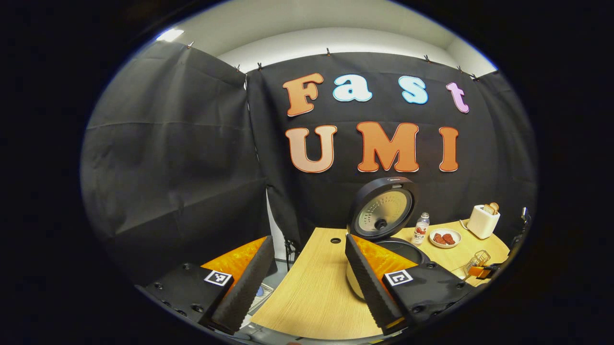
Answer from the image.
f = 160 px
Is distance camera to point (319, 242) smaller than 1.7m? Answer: yep
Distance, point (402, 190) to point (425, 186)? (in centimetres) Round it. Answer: 56
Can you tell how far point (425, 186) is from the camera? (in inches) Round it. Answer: 28
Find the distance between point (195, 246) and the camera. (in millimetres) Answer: 468
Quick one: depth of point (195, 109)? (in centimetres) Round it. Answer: 54
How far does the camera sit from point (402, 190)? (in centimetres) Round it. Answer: 36
